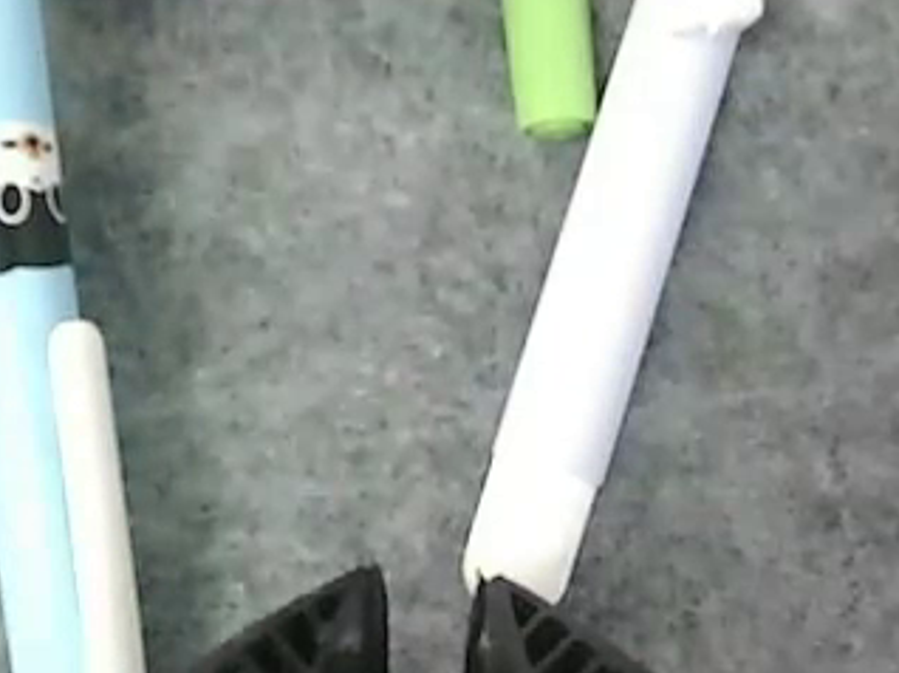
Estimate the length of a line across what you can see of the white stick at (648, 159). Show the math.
Actual span ≈ 1.2 cm
Edge pixels: (588, 141), (696, 175)
Span in the image = √((696 − 588)² + (175 − 141)²) = 113 px
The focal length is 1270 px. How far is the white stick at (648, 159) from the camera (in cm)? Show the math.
Distance from the camera = focal length × actual span ÷ span in the image = 1270 × 1.2 ÷ 113 = 13.5 cm
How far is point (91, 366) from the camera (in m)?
0.121
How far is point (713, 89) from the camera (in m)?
0.136
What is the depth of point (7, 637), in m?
0.132
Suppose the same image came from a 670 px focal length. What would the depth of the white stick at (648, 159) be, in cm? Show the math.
Distance from the camera = focal length × actual span ÷ span in the image = 670 × 1.2 ÷ 113 = 7.1 cm
